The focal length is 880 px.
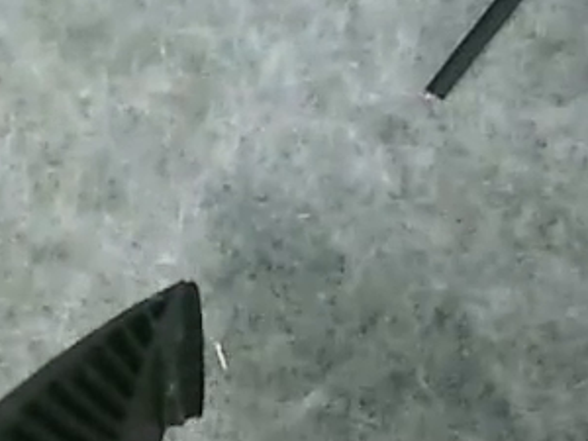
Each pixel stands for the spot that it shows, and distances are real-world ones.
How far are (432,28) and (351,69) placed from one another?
1.5 centimetres

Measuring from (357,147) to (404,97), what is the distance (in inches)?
0.45

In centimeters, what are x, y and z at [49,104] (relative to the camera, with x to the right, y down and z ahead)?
(-3.8, -1.8, 13.8)

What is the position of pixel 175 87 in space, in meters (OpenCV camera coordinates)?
(-0.019, -0.021, 0.140)

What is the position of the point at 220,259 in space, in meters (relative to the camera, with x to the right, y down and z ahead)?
(-0.012, 0.006, 0.145)

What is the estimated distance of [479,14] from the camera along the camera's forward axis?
146 millimetres

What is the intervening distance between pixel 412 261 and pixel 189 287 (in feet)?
0.14

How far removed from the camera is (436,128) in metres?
0.15

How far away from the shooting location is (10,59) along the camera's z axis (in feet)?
0.45

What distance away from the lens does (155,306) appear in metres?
0.12

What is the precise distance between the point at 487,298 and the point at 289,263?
3.5 centimetres

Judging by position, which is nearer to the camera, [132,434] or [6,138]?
[132,434]

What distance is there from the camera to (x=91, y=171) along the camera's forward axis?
0.14 meters

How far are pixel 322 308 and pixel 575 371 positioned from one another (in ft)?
0.15

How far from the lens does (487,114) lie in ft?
0.49

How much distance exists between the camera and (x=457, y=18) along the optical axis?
0.14 metres

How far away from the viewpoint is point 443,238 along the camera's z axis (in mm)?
150

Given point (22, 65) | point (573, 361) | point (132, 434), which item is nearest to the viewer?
point (132, 434)

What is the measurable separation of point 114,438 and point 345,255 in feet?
0.19

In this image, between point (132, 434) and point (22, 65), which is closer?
point (132, 434)

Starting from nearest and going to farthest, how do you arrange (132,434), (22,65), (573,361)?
(132,434)
(22,65)
(573,361)

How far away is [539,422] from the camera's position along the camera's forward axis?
158 mm

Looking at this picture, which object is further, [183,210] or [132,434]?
[183,210]
